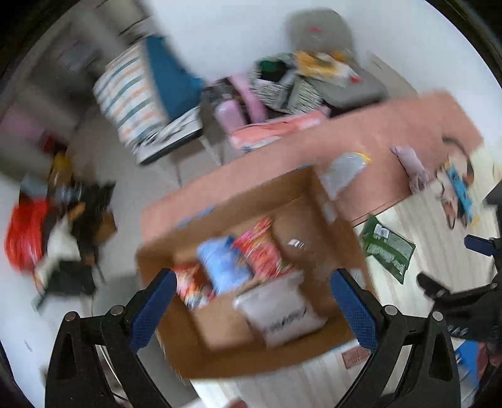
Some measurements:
Give me the signed offset of the green pouch from the camera along each of the axes x forward, y left, z up, in inches.
Answer:
(11.2, -9.6, -2.5)
